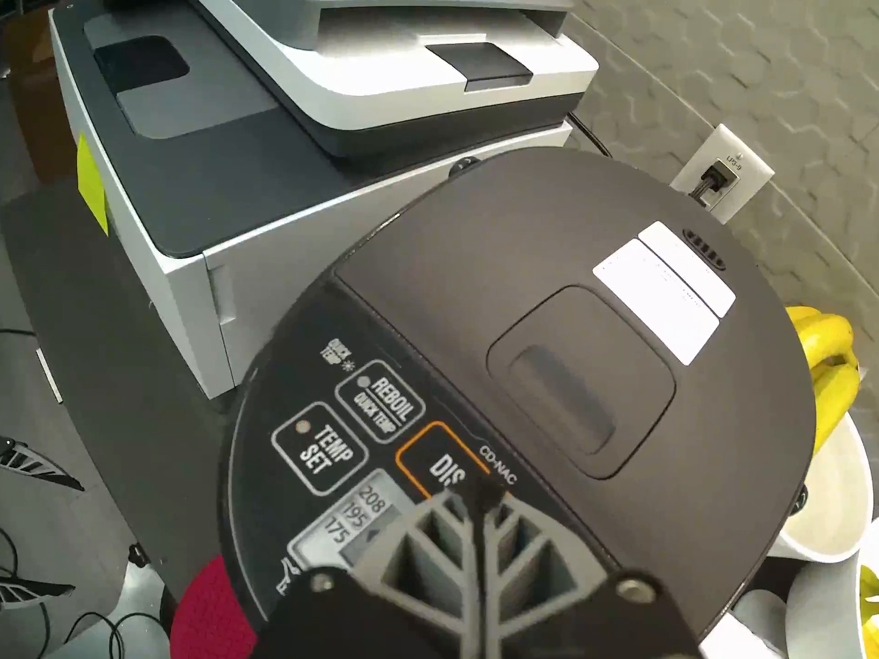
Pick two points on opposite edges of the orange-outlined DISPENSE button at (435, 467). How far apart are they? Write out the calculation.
Physical span ≈ 1.8 cm
Opposite edges: (416, 485), (463, 442)
Span in pixels = √((463 - 416)² + (485 - 442)²) = 64 px
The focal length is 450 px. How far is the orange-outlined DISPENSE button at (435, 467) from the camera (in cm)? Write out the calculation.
Distance from the camera = focal length × physical span / span in pixels = 450 × 1.8 / 64 = 12.7 cm
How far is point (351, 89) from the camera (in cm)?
23.1
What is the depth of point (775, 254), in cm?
44.1
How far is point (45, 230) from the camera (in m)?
0.437
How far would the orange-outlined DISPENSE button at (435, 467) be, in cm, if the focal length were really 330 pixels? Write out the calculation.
Distance from the camera = focal length × physical span / span in pixels = 330 × 1.8 / 64 = 9.3 cm
